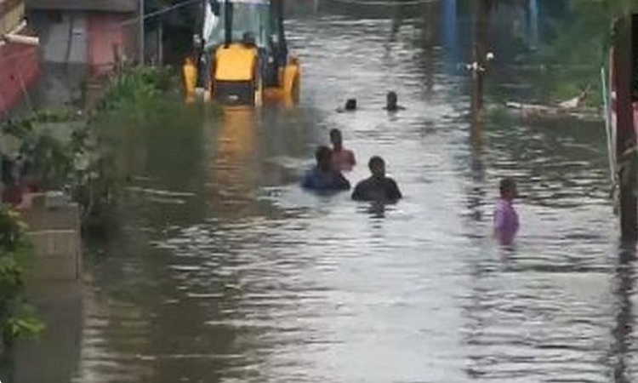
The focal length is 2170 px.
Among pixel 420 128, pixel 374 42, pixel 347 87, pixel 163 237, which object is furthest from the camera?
pixel 374 42

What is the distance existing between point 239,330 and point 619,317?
3452 mm

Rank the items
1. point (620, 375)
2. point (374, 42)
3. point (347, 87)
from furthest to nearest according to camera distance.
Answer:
point (374, 42), point (347, 87), point (620, 375)

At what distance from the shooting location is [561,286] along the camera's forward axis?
21062 mm

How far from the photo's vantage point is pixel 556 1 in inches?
2494

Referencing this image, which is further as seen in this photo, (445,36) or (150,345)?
(445,36)

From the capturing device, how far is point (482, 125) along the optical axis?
36750 mm

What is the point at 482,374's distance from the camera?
16.4 metres

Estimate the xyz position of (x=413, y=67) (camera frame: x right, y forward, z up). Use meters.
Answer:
(2.14, 49.00, 2.79)

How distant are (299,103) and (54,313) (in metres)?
22.9

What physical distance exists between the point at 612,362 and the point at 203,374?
127 inches

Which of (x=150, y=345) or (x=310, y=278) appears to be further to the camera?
(x=310, y=278)

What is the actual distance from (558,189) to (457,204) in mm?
1973

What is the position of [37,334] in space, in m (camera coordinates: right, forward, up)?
(-1.97, 15.23, -1.00)

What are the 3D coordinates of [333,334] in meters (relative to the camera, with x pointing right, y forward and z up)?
(0.13, 18.23, -1.20)

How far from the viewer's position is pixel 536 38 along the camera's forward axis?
188 feet

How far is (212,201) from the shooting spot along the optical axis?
27531 millimetres

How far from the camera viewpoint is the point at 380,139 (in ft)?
115

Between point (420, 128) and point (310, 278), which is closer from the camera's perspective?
point (310, 278)

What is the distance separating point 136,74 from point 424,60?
12.3 metres

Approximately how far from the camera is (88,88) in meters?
41.6

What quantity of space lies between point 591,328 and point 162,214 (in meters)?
8.87

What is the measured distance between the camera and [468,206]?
27.4m
